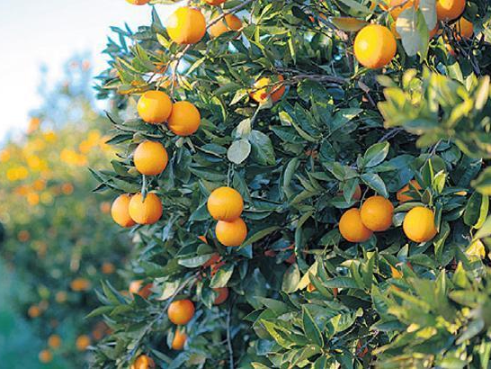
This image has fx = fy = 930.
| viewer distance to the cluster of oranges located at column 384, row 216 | 1.62 m |
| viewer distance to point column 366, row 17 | 1.64 m |
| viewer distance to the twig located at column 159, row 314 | 2.01 m |
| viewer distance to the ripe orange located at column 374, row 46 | 1.53 m |
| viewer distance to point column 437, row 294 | 1.38 m |
